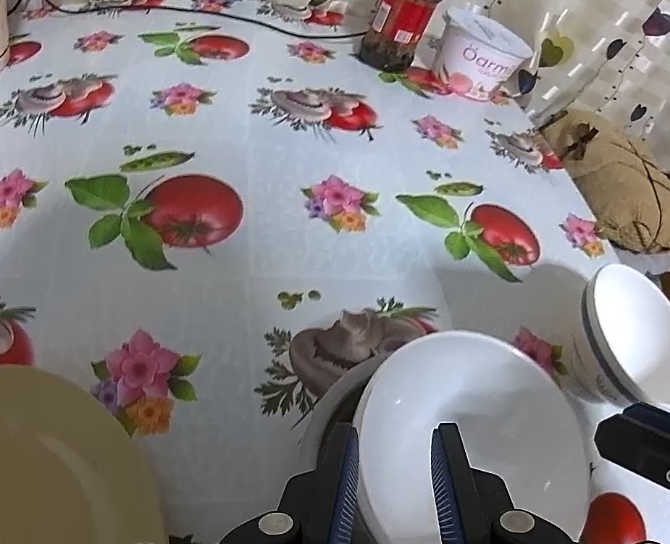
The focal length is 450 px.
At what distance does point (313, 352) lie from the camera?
0.242 meters

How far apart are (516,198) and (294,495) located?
370 mm

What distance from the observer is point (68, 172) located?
274mm

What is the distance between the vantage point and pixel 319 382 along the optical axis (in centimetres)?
23.2

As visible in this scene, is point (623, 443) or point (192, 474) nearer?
point (623, 443)

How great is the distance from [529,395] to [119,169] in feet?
0.965

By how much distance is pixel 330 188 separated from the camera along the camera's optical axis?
32.6 centimetres

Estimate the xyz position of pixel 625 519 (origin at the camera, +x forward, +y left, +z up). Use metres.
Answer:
(0.216, -0.191, -0.162)

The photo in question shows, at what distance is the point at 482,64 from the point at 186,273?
1.322 feet

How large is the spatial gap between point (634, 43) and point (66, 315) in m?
0.882

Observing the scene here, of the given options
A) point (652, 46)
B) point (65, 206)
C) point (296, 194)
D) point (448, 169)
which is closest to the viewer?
point (65, 206)

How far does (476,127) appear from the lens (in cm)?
45.7

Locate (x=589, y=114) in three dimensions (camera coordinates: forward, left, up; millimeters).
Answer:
(663, -437, 295)

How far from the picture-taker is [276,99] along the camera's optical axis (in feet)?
1.256

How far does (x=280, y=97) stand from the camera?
0.387m

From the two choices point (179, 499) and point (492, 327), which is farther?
point (492, 327)

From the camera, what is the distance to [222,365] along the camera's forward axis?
0.224m

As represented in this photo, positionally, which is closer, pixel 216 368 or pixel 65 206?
pixel 216 368

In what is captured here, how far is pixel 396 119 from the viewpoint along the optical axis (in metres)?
0.414

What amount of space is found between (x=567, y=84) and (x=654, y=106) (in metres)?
0.288

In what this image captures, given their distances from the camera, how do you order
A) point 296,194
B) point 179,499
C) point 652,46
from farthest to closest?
1. point 652,46
2. point 296,194
3. point 179,499

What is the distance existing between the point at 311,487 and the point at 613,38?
735mm

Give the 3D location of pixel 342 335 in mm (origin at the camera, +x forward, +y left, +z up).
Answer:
(253, -4, -36)
